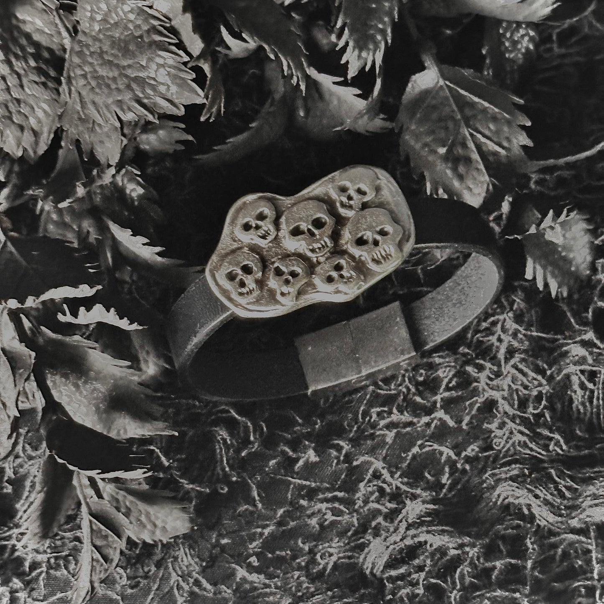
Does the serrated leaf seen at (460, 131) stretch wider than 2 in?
No

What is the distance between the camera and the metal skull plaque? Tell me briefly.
8.3 in, roughly.

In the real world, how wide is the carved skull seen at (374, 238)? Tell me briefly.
Around 0.4 in, I'd say.

